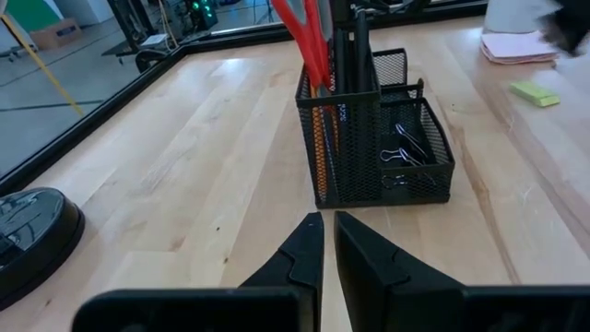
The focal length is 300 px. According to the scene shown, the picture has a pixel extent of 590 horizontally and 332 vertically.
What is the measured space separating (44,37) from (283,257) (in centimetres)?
662.3

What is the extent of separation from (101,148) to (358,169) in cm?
36.8

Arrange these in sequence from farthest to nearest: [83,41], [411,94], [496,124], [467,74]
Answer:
[83,41], [467,74], [411,94], [496,124]

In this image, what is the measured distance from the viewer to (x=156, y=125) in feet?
1.401

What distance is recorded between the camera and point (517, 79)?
0.351 m

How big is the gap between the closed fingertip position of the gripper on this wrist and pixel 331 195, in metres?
0.123

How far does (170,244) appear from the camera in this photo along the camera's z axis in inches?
9.74

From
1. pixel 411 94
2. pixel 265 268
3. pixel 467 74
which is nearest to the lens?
pixel 265 268

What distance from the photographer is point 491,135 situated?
0.925 ft

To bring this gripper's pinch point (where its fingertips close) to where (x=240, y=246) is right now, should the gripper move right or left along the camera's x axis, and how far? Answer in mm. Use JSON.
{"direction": "left", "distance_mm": 55}

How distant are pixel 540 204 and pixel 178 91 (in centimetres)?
51.3

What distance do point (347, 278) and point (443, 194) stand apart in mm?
163

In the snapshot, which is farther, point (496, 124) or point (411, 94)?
point (411, 94)

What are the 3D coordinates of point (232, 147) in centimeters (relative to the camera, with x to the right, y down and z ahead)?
(-7.5, -2.6, 34.7)

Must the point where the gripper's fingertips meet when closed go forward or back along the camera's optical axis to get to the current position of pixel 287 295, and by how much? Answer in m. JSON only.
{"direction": "back", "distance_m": 0.075}

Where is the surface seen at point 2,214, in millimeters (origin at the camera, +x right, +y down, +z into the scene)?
(-270, 41, 271)

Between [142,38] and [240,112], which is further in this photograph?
[142,38]

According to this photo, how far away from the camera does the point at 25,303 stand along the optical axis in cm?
22.7

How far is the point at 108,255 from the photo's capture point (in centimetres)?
25.0

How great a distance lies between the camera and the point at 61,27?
194.77 inches

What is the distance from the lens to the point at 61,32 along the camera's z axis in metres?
4.962

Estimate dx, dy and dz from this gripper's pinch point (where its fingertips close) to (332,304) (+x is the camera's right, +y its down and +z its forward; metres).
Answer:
(0.012, 0.065, 0.076)

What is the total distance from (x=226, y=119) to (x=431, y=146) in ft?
0.870

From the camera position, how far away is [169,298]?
0.035 m

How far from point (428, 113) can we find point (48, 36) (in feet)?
21.444

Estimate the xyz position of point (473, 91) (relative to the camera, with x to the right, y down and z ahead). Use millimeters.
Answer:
(206, -91, 348)
